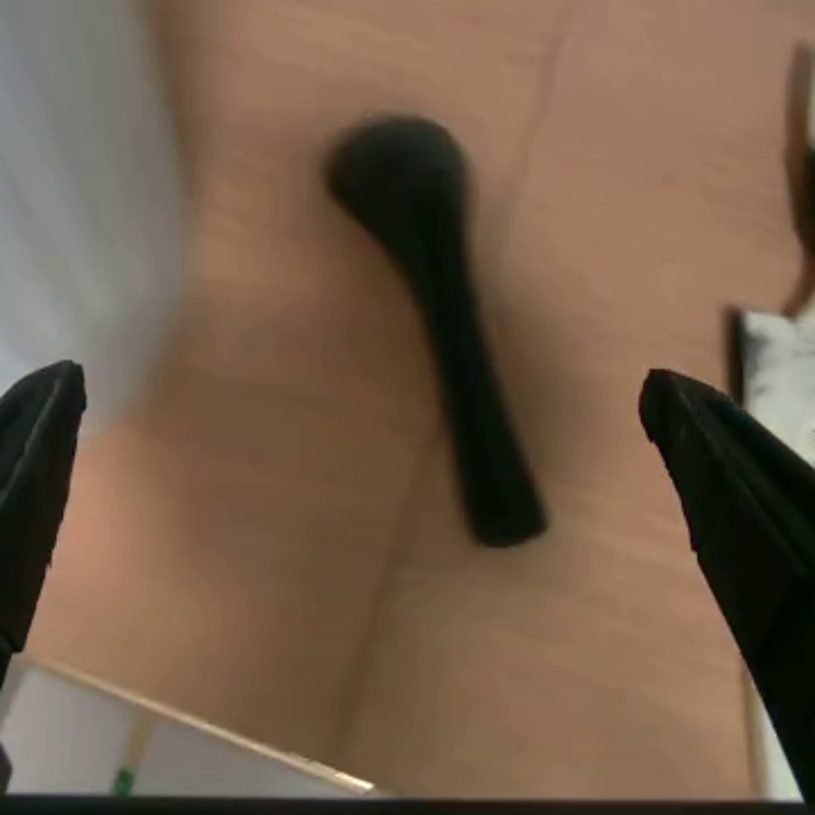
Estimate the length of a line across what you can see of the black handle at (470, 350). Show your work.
Real size ≈ 14.7 cm
Edges: (375, 122), (544, 527)
Size in the image = √((544 - 375)² + (527 - 122)²) = 439 px
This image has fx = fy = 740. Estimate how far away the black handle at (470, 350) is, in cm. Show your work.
Depth = focal length · real size / size in the image = 740 · 14.7 / 439 = 24.8 cm
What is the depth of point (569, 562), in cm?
21.8
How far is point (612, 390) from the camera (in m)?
0.24
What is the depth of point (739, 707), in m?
0.20
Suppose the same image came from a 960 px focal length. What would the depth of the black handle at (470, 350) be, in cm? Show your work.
Depth = focal length · real size / size in the image = 960 · 14.7 / 439 = 32.1 cm
